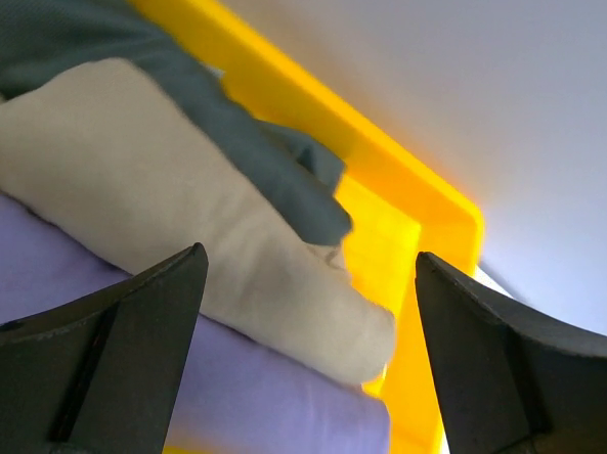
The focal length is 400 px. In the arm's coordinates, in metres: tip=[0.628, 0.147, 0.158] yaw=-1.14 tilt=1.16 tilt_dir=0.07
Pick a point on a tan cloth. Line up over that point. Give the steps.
Tan cloth: at (100, 152)
Where the gripper would land: (232, 261)
Gap right in the picture ≈ -0.064 m
Gap up in the picture ≈ 0.042 m
Picture right, in the arm's axes = (cos(yaw), sin(yaw)) = (cos(-1.14), sin(-1.14)) = (0.418, -0.909)
Picture up, in the arm's axes = (-sin(yaw), cos(yaw)) = (0.909, 0.418)
Move = gap right × picture right + gap up × picture up = -0.064 × (0.418, -0.909) + 0.042 × (0.909, 0.418) = (0.011, 0.076) m
Target = tip + move = (0.628, 0.147) + (0.011, 0.076) = (0.639, 0.223) m
Distance to move = √(0.011² + 0.076²) = 0.077 m
Lined up before the move (within 0.02 m)? 0.077 ≥ 0.02, so no
